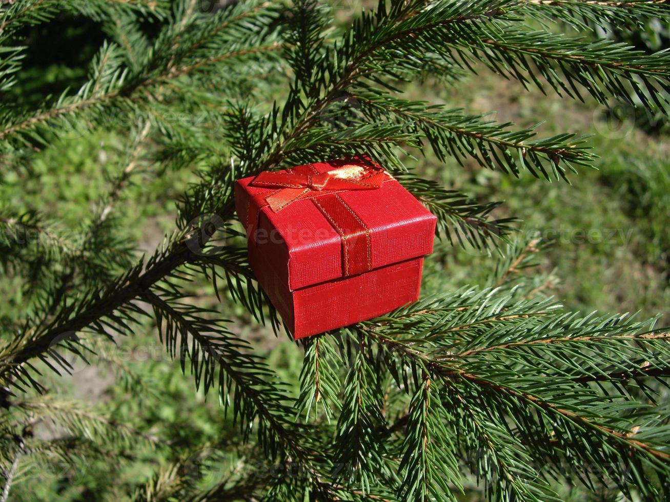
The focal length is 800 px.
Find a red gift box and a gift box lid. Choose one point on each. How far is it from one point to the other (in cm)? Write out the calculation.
Red gift box: at (333, 242), depth ≈ 21.6 cm
Gift box lid: at (323, 241), depth ≈ 21.5 cm
Offset across the image ≈ 0.3 cm
Depth offset = 21.6 - 21.5 = 0.1 cm
Total distance = √(offset across the image² + depth offset²) = √(0.3² + 0.1²) = 0.3 cm
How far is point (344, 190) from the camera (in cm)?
23.0
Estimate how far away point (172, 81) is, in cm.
32.2
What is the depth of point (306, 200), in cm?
22.6
